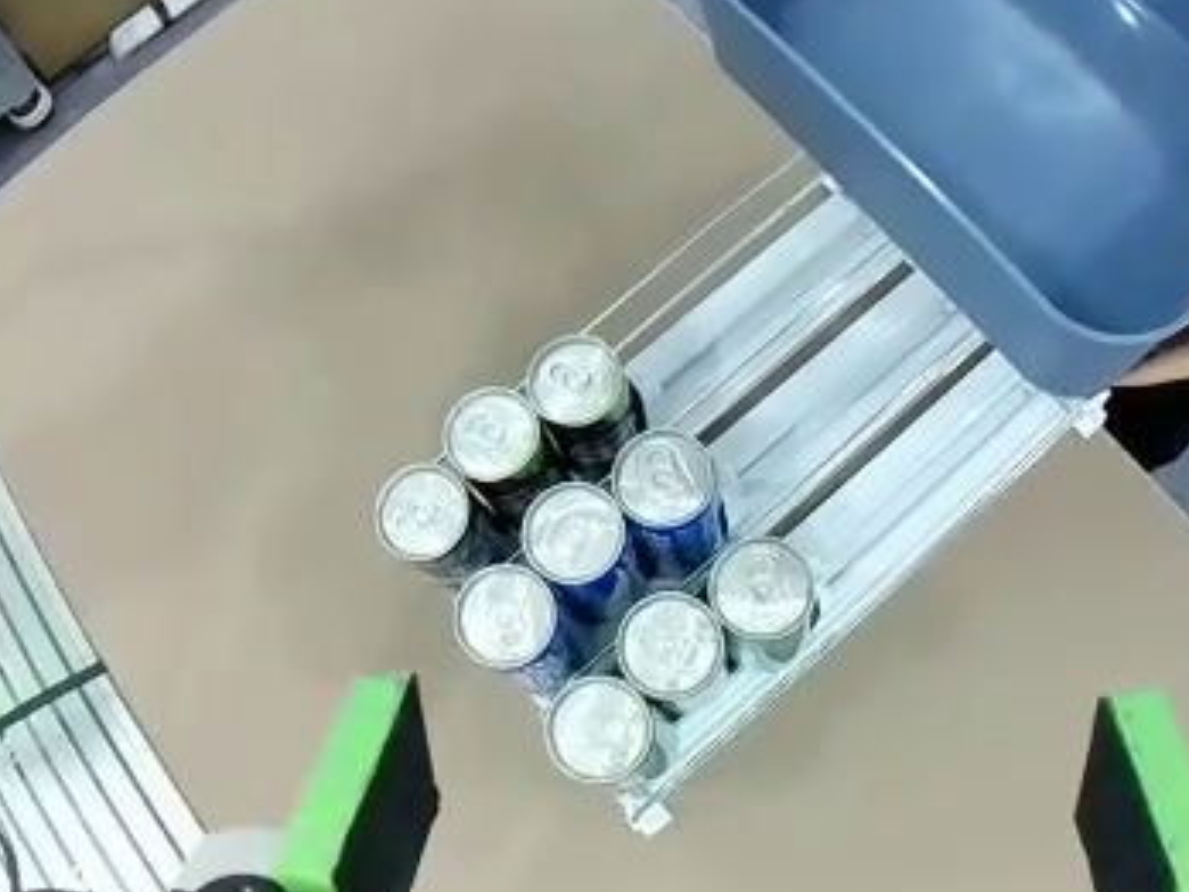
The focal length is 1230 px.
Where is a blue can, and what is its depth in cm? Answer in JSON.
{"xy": [664, 469], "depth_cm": 61.5}
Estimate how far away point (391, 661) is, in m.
0.72
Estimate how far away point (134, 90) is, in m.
0.88
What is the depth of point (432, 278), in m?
0.81
